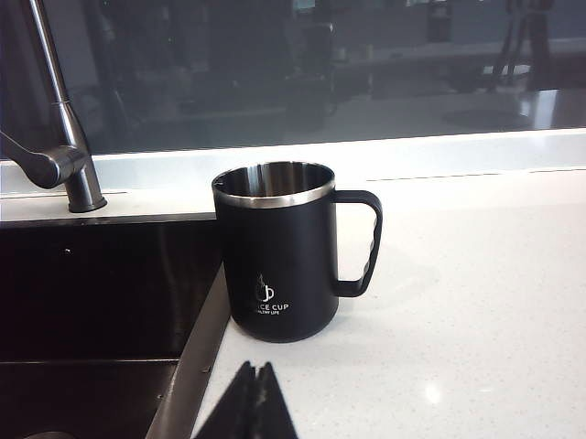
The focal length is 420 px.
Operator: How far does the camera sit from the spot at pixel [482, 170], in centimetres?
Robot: I'd estimate 59.4 cm.
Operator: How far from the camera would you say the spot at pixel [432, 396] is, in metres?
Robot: Its depth is about 0.239 m.
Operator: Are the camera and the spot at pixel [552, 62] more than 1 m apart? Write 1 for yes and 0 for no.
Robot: 0
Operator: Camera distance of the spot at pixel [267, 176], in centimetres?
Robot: Depth: 31.8 cm.
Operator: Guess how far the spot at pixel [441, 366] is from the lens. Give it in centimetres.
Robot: I'd say 26.0 cm.
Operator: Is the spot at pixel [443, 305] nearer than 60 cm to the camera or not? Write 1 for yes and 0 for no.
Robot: 1
